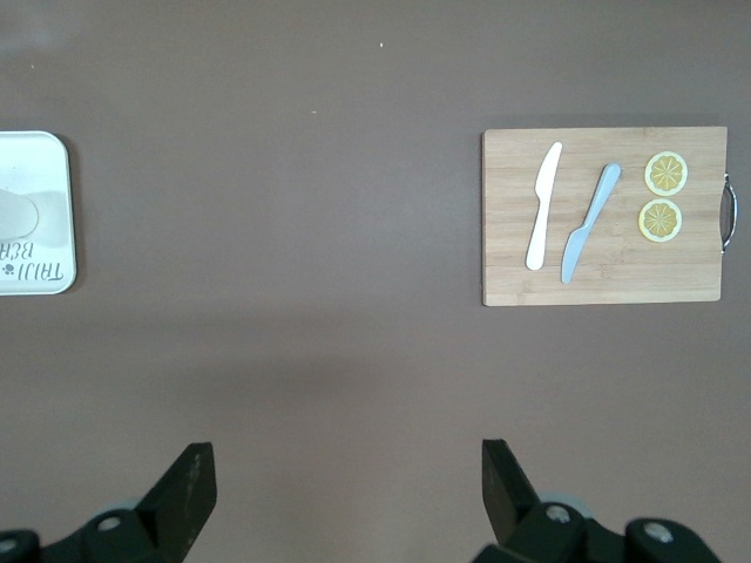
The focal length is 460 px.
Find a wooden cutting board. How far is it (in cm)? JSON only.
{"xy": [622, 269], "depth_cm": 62.2}
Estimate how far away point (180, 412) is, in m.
0.64
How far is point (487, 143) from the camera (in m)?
0.61
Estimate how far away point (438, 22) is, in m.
0.61
